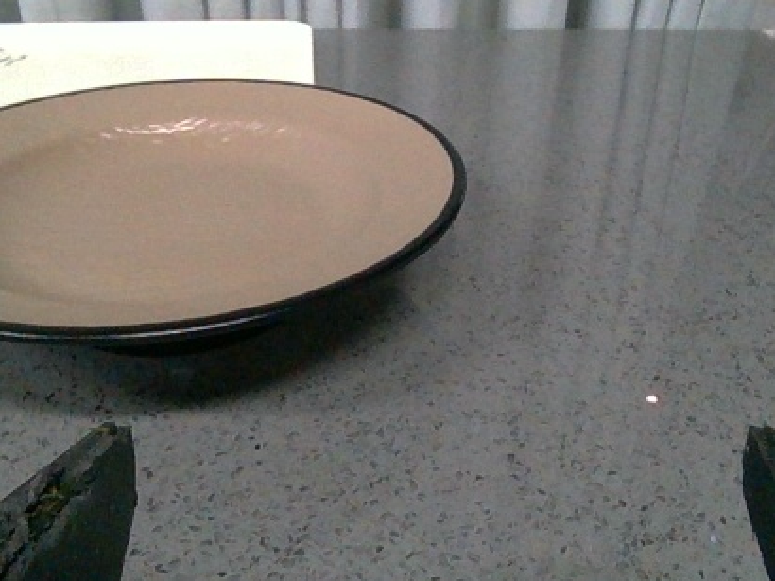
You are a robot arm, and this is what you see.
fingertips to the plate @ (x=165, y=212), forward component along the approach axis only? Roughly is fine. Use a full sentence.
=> In the gripper's forward direction, the gap from the tips to the plate @ (x=165, y=212) measures 22 cm.
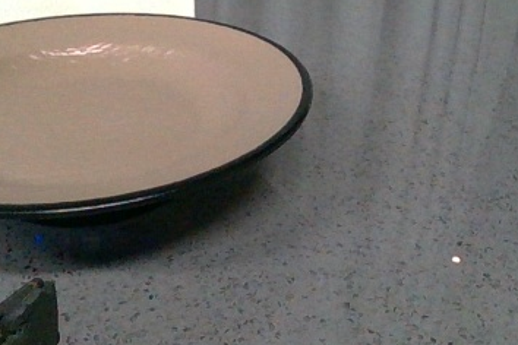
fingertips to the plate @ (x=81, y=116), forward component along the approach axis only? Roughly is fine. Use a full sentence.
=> In the gripper's forward direction, the gap from the tips to the plate @ (x=81, y=116) measures 22 cm.
